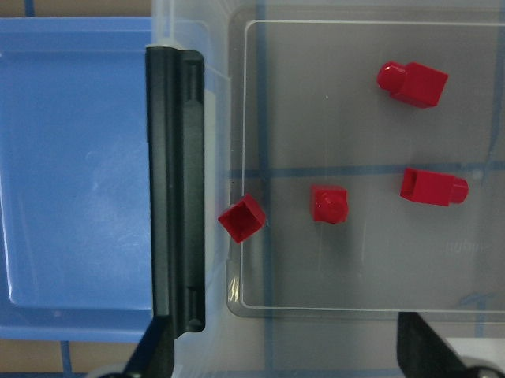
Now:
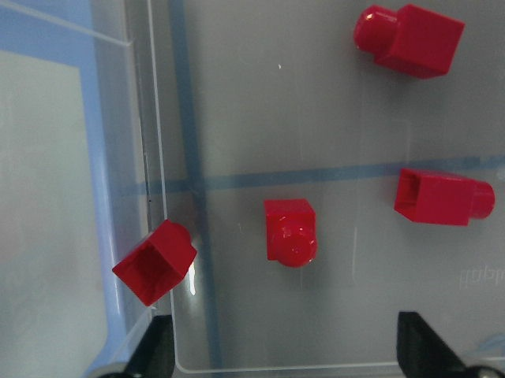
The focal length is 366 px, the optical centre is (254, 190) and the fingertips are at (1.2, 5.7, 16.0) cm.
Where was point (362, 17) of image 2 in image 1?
[383, 68]
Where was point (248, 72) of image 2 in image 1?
[305, 100]
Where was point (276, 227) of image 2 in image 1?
[321, 198]
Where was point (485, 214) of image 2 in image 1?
[461, 200]
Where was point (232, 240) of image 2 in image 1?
[286, 212]
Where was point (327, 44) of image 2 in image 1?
[359, 83]
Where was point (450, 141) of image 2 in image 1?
[440, 151]
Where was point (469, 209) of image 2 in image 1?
[449, 195]
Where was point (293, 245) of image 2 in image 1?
[333, 209]
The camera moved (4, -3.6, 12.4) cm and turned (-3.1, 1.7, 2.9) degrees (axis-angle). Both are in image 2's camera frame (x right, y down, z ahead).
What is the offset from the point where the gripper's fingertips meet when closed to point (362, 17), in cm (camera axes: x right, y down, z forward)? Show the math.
In image 1: (383, 68)
Lens distortion: small
Corrected for the turn = (383, 68) rotated by (3.1, -1.7, -2.9) degrees = (367, 41)
Parallax in y = 41 − 17 = 24 px
Pixels from centre = 41 − 190 = -149 px
Depth = (focal length × move down − pixels from centre × move ahead) ÷ parallax = (366 × (-3.6) − (-149) × 12.4) ÷ 24 = (-1317.6 − (-1847.6)) ÷ 24 = 530 ÷ 24 = 22.1 cm
Right of the camera = (x − centre x) × depth ÷ focal length = (362 − 254) × 22.1 ÷ 366 = 6.5 cm
Down from the camera = (y − centre y) × depth ÷ focal length = (17 − 190) × 22.1 ÷ 366 = -10.4 cm
Offset = (right, down, depth) − fingertips = (6.5, -10.4, 22.1) − (1.2, 5.7, 16.0) = (5.3, -16.1, 6.1) cm
Is that point where the fingertips would close? no
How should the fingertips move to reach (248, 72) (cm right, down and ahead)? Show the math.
In image 1: (305, 100)
Lens distortion: small
Corrected for the turn = (305, 100) rotated by (3.1, -1.7, -2.9) degrees = (289, 77)
Parallax in x = 289 − 248 = 41 px
Pixels from centre = 289 − 254 = 35 px
Depth = (focal length × move right − pixels from centre × move ahead) ÷ parallax = (366 × 4 − 35 × 12.4) ÷ 41 = (1464 − 434) ÷ 41 = 1030 ÷ 41 = 25.1 cm
Right of the camera = (x − centre x) × depth ÷ focal length = (248 − 254) × 25.1 ÷ 366 = -0.4 cm
Down from the camera = (y − centre y) × depth ÷ focal length = (72 − 190) × 25.1 ÷ 366 = -8.1 cm
Offset = (right, down, depth) − fingertips = (-0.4, -8.1, 25.1) − (1.2, 5.7, 16.0) = (-1.6, -13.8, 9.1) cm
Is that point where the fingertips would close? no
